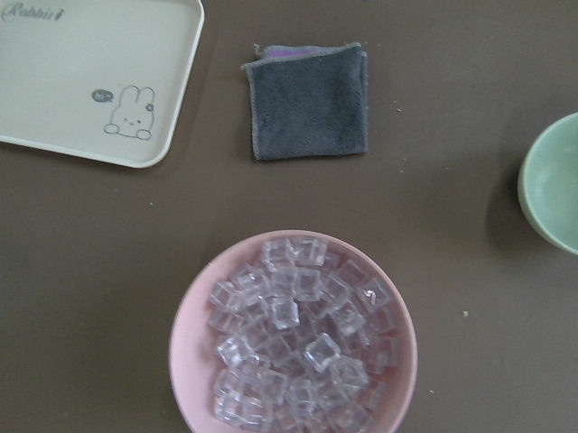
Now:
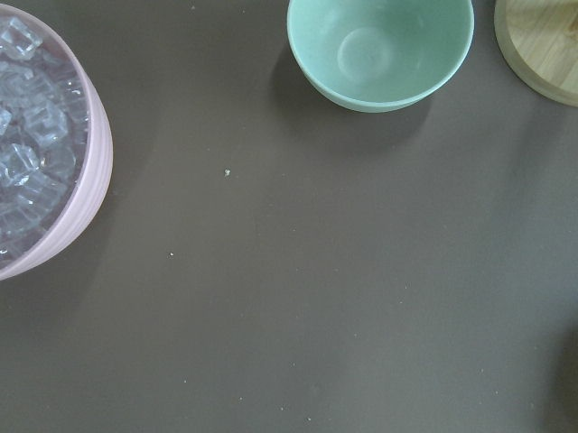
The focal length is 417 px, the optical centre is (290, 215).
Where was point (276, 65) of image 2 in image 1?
[487, 214]
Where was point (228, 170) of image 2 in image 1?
[465, 311]
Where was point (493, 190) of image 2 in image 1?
out of view
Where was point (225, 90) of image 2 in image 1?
[447, 241]
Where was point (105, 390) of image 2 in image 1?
out of view
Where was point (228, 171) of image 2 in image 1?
[466, 313]
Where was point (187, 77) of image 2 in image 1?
[410, 233]
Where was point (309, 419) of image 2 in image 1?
out of view
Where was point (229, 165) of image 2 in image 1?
[466, 307]
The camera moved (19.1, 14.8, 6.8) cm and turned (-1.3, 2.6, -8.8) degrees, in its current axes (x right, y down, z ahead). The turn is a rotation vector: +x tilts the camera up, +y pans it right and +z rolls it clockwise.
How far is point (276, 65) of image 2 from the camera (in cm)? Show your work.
In image 1: (487, 214)
Lens distortion: small
Without the rotation = (487, 214) rotated by (1.3, -2.6, 8.8) degrees = (463, 233)
Disparity in x = 463 - 276 = 187 px
Pixels from centre = 463 - 290 = 173 px
Depth = (focal length · move right - pixels from centre · move ahead) / disparity = (417 · 19.1 - 173 · 6.8) / 187 = (7964.7 - 1176.4) / 187 = 6788.3 / 187 = 36.3 cm
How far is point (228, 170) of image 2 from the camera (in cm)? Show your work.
In image 1: (465, 311)
Lens distortion: small
Without the rotation = (465, 311) rotated by (1.3, -2.6, 8.8) degrees = (427, 323)
Disparity in x = 427 - 228 = 199 px
Pixels from centre = 427 - 290 = 137 px
Depth = (focal length · move right - pixels from centre · move ahead) / disparity = (417 · 19.1 - 137 · 6.8) / 199 = (7964.7 - 931.6) / 199 = 7033.1 / 199 = 35.3 cm
